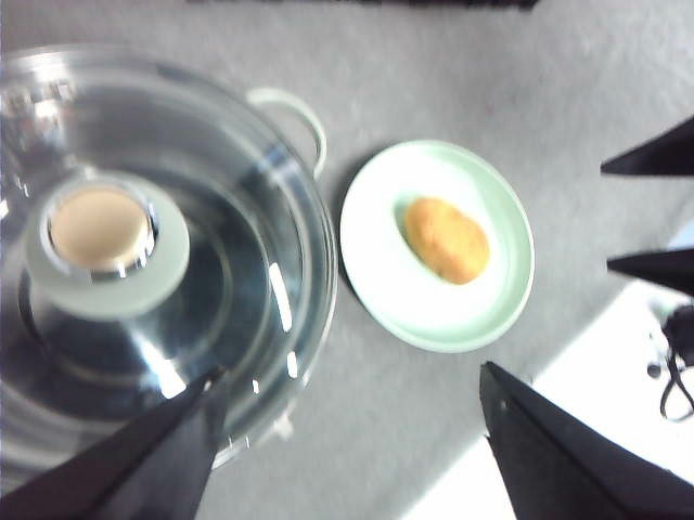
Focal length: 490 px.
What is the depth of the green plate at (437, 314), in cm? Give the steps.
Real span ~ 20.4 cm
Edge pixels: (437, 142), (437, 350)
Span in pixels = 350 - 142 = 208 px
Distance = focal length * real span / span in pixels = 490 * 20.4 / 208 = 48.1 cm
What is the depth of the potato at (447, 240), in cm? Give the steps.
Real span ~ 9.0 cm
Edge pixels: (408, 209), (483, 269)
Span in pixels = sqrt((483 - 408)**2 + (269 - 209)**2) = 96 px
Distance = focal length * real span / span in pixels = 490 * 9.0 / 96 = 45.9 cm
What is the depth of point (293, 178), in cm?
31.5
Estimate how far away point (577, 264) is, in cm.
54.4
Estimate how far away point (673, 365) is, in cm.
54.8
